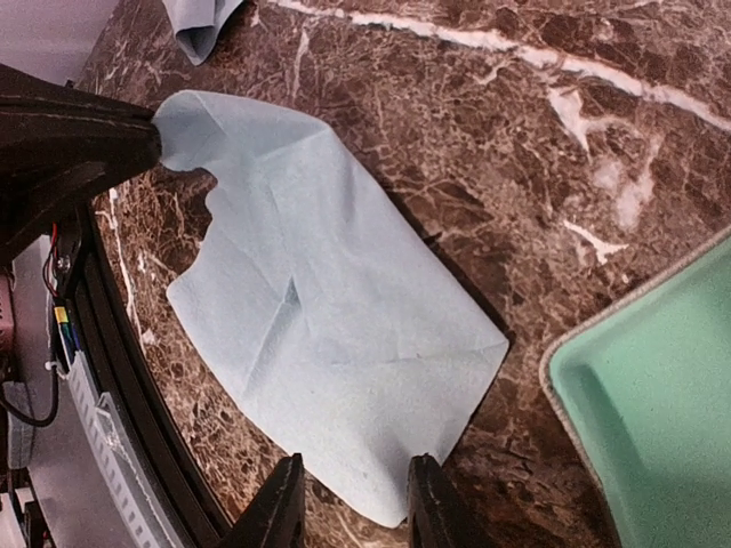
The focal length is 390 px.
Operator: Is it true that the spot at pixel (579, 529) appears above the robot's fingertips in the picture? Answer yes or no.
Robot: no
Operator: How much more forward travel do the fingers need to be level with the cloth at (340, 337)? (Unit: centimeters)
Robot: 3.8 cm
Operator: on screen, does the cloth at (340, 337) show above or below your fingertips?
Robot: above
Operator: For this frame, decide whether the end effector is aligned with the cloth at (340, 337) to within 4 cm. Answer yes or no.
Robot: yes
